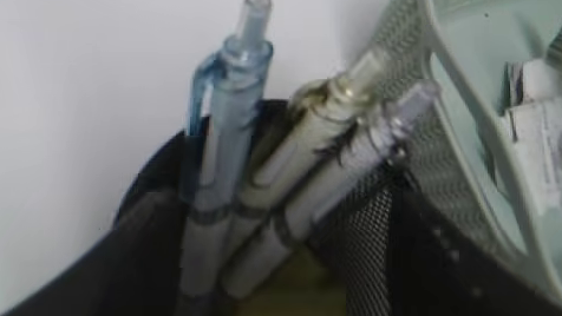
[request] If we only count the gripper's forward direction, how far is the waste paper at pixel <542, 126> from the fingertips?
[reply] About 14.0 cm.
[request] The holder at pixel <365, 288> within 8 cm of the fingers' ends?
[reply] Yes.
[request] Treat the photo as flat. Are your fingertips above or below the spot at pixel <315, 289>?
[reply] Above.
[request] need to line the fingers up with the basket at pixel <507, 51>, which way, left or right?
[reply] Right.
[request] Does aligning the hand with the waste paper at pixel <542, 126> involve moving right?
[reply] Yes.
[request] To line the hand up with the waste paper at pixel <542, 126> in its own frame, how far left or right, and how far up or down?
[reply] Right 12.1 cm and down 4.5 cm.
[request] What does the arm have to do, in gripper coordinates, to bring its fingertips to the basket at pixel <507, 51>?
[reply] Right 11.6 cm, down 2.2 cm and forward 18.0 cm.
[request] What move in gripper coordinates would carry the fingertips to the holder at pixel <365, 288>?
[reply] Right 2.3 cm, down 3.7 cm and forward 2.5 cm.
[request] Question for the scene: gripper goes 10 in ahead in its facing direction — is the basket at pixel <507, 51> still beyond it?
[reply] No.
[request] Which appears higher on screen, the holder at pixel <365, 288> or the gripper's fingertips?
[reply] The gripper's fingertips.
